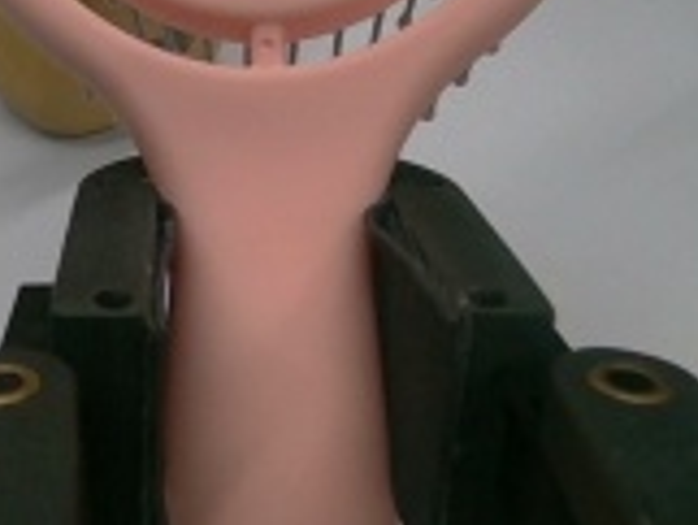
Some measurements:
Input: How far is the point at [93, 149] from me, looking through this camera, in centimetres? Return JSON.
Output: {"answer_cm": 29.8}
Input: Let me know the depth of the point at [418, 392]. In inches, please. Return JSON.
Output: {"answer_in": 3.0}
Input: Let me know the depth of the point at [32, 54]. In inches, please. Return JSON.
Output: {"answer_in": 10.8}
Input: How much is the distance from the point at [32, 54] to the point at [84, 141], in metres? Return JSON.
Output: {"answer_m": 0.037}
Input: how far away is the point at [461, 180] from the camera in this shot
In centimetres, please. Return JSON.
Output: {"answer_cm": 31.2}
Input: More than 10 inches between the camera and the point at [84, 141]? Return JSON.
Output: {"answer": true}
